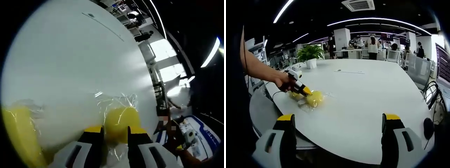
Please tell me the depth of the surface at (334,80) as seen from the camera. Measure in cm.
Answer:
53.8 cm
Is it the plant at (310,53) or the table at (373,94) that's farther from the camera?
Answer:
The plant
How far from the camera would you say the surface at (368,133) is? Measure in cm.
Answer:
17.3 cm
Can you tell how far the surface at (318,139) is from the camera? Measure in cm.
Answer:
17.1 cm
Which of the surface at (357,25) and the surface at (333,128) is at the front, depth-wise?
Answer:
The surface at (333,128)
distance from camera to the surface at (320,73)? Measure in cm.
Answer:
73.4 cm
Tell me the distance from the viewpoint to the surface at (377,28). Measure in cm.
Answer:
408.7 cm
